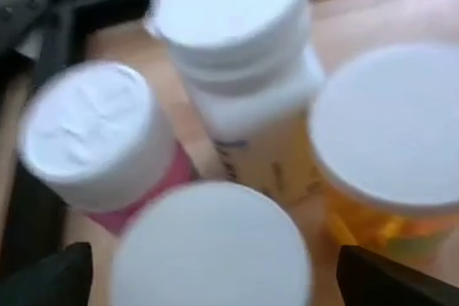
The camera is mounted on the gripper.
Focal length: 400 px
Before approaching the pinkish label, how far must I move horizontally and vertically to be lined up?

0.6 inches left and 0.9 inches up

Forward distance along the approach axis, fingertips to the pinkish label?

Around 0.3 inches

